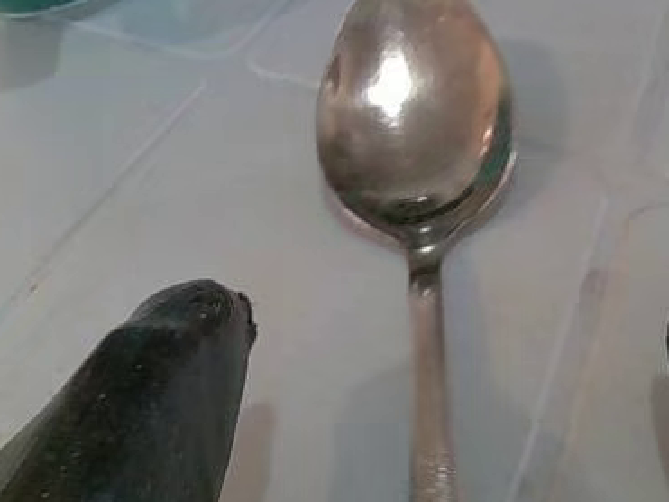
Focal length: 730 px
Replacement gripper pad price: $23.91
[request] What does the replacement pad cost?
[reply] The replacement gripper pad costs $23.91.
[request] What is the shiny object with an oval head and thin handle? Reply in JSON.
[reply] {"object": "spoon"}
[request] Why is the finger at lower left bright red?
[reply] It isn't red; it's black.
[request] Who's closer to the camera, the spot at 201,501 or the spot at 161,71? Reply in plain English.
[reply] The spot at 201,501 is in front.
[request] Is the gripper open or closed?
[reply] The gripper appears to be open.
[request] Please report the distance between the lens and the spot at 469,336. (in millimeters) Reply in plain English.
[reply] 123 millimeters or so.
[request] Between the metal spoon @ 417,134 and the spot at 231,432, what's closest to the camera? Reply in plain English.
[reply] The spot at 231,432 is the nearer one.
